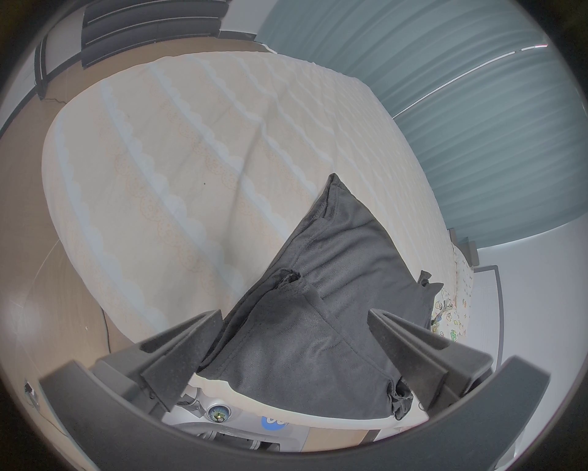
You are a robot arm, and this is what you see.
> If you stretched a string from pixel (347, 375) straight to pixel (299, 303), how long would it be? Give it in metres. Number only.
0.141
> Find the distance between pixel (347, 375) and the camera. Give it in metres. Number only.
0.171
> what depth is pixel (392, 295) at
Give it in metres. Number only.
0.275
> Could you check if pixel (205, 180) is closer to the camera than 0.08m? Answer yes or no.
no
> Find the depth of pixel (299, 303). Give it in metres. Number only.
0.159
